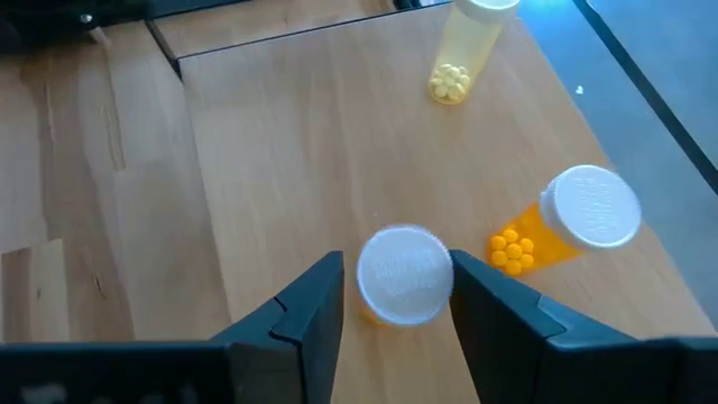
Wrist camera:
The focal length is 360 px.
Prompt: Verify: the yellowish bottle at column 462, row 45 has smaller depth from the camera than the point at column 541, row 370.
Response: No.

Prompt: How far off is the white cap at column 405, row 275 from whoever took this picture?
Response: That's 3.8 inches.

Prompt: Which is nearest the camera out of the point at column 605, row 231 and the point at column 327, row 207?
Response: The point at column 605, row 231 is closer.

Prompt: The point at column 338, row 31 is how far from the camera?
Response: I'd estimate 7.9 inches.

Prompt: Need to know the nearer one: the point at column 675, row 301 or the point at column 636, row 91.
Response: The point at column 675, row 301.

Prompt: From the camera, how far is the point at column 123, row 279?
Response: It's roughly 11.3 inches from the lens.

